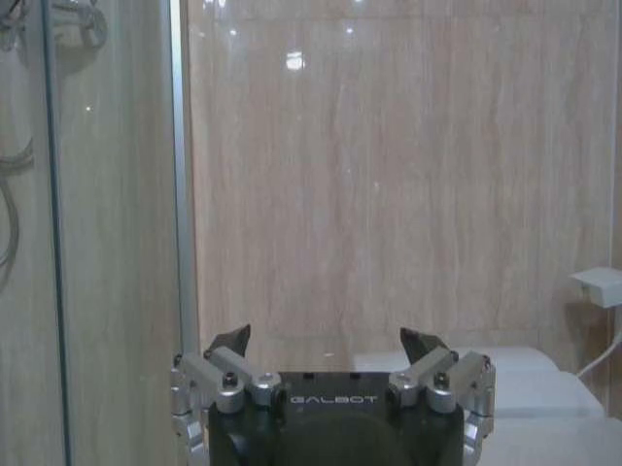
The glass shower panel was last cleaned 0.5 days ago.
### What's the depth to the spot at (402, 277) (inches)?
roughly 30.6 in

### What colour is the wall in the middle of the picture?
The wall is a pinkish beige.

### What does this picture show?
It shows a bathroom seen from a robot's wrist camera, with a glass shower panel on the left and a white toilet-like fixture at the lower right.

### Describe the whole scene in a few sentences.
A robot gripper is held up in a bathroom, facing a shiny wall with a streaked, stone-like finish. On the left is a glass panel with shower fittings behind it. At the lower right there is a smooth white fixture that looks like a toilet, with a small white object on the wall above it.

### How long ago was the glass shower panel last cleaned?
0.5 days ago

